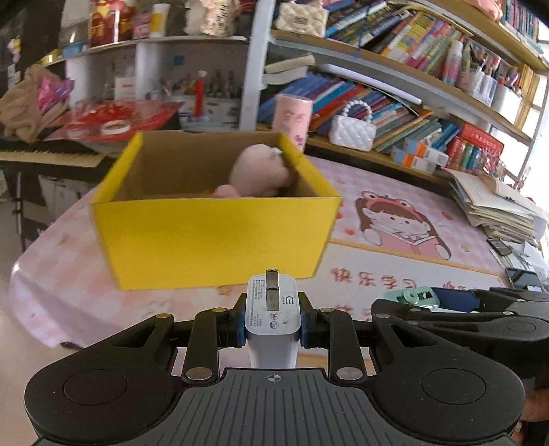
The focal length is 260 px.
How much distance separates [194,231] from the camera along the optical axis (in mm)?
226

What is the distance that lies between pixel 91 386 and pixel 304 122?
0.584m

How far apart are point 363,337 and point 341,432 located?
2.08 inches

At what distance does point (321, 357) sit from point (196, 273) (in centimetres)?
15.6

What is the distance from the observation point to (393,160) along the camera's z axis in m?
0.681

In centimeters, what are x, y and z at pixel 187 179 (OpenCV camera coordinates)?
(-14.7, -9.5, 40.4)

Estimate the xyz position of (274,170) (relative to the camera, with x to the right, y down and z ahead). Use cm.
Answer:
(-0.2, -9.1, 34.5)

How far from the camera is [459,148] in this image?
688 mm

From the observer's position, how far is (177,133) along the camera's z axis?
1.155 feet

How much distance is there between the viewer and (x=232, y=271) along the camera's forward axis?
0.898 ft

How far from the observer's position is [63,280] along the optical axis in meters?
0.236

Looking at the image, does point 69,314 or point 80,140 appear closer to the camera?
point 69,314

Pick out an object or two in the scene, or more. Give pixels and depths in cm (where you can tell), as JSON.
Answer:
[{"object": "pink cylinder cup", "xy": [292, 120], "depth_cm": 52.4}, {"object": "yellow cardboard box", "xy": [213, 237], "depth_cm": 23.6}, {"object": "white charger plug", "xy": [272, 309], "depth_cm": 11.2}, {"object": "pink cartoon table mat", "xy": [395, 220], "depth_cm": 47.9}, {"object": "phone", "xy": [523, 278]}, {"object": "pink plush toy", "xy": [257, 173], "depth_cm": 34.4}]

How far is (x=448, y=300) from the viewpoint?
19.0cm

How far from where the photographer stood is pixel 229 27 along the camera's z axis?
20.42 inches

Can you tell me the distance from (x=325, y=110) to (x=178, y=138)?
1.569 ft

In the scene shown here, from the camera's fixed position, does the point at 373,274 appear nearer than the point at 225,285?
No

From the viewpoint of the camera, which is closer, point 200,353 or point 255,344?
point 200,353
